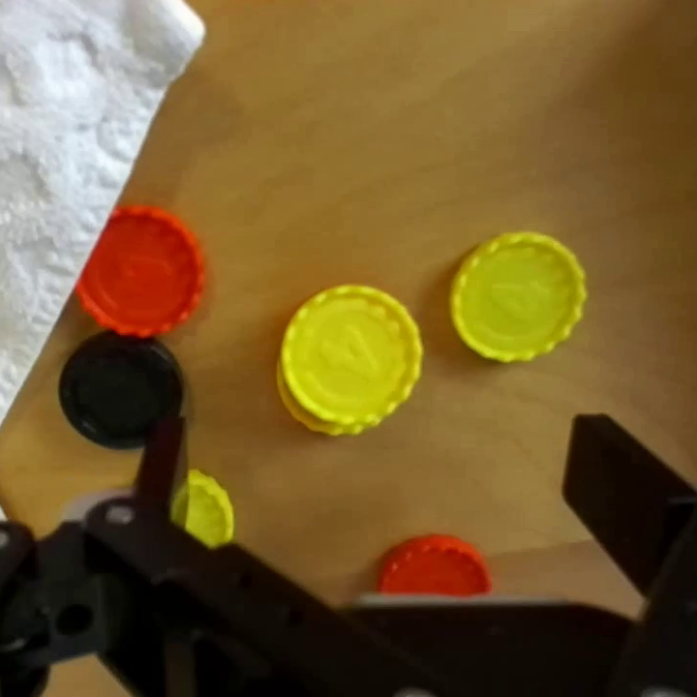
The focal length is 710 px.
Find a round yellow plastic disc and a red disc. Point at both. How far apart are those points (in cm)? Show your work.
Round yellow plastic disc: at (202, 511), depth ≈ 19.4 cm
Red disc: at (142, 279), depth ≈ 17.0 cm
Gap in the image plane ≈ 6.2 cm
Depth gap = 19.4 − 17.0 = 2.4 cm
Total distance = √(gap in the image plane² + depth gap²) = √(6.2² + 2.4²) = 6.6 cm
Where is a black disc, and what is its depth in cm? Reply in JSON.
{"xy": [121, 383], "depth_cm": 18.0}
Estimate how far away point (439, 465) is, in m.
0.193
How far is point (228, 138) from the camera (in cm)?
16.3
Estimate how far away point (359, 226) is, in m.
0.170
